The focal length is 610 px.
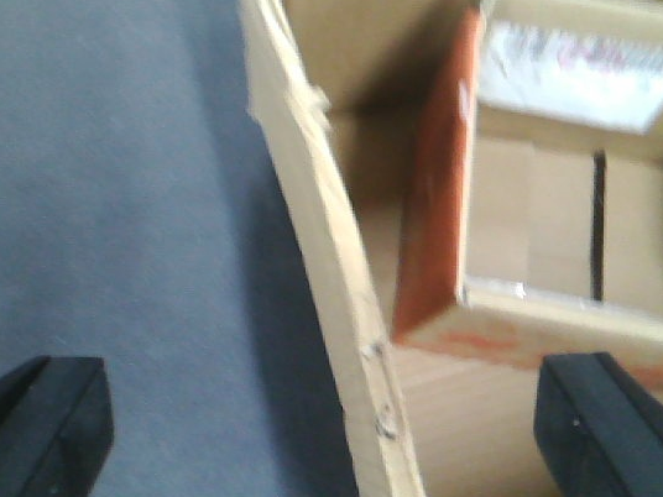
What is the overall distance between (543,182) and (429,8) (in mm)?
137

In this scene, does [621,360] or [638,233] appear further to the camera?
[638,233]

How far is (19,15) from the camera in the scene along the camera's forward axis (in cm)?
41.6

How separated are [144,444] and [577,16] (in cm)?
30.7

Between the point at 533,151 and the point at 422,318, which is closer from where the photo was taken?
the point at 422,318

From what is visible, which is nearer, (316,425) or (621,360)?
(621,360)

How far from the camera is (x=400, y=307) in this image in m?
0.364

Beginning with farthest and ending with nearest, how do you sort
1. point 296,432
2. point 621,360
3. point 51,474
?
point 296,432 > point 621,360 > point 51,474

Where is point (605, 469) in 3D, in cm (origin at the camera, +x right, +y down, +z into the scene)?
(3.5, 2.8, 8.1)

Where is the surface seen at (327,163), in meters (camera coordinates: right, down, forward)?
(-0.001, -0.024, 0.172)

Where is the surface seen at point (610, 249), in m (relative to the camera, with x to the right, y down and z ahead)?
(0.171, 0.000, 0.381)

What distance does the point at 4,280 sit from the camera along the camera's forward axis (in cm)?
35.4

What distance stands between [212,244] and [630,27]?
25.1 centimetres

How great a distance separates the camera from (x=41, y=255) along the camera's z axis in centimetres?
36.4

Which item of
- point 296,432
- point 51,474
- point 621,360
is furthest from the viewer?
point 296,432

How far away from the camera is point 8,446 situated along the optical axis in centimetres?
8.2

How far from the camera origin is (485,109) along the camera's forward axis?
34.3 centimetres

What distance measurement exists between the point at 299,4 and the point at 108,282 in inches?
7.72

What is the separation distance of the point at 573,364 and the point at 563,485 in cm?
1.8

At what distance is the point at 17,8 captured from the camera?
418mm

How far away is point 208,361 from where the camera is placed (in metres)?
0.355

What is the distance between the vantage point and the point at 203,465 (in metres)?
0.336

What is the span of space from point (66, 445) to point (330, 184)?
0.104 meters
